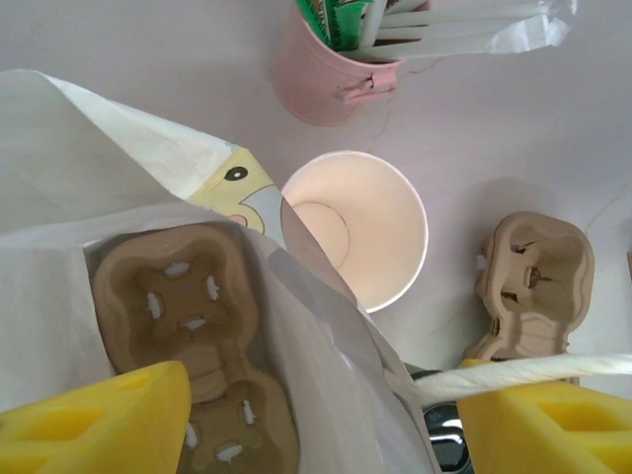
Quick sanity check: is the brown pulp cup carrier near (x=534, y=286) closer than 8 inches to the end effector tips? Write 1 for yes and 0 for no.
0
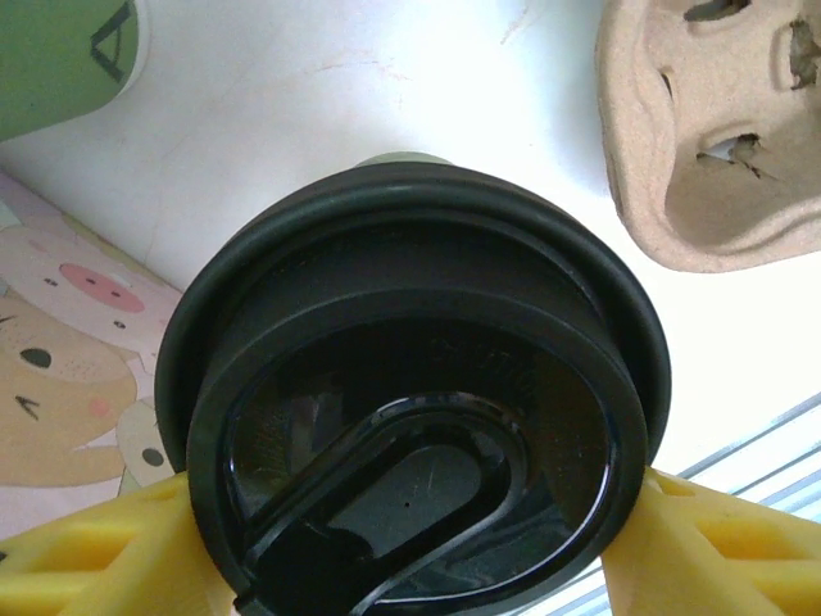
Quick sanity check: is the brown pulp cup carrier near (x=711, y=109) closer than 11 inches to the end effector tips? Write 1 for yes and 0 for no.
1
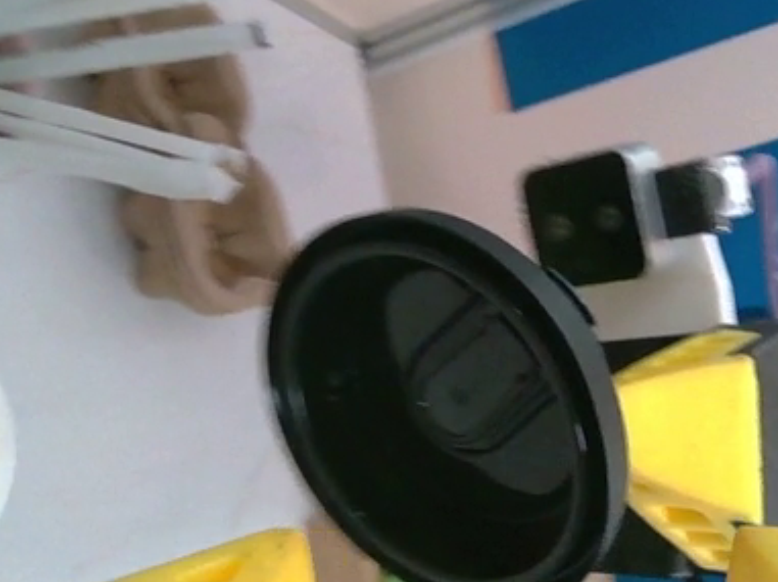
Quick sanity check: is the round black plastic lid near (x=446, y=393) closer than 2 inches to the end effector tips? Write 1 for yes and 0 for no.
0
